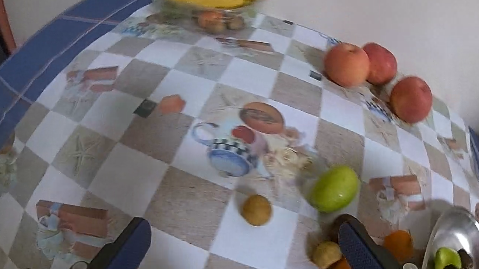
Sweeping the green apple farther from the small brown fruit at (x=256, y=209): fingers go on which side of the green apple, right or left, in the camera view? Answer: left
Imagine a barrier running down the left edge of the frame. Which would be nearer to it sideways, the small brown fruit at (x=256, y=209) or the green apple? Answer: the small brown fruit
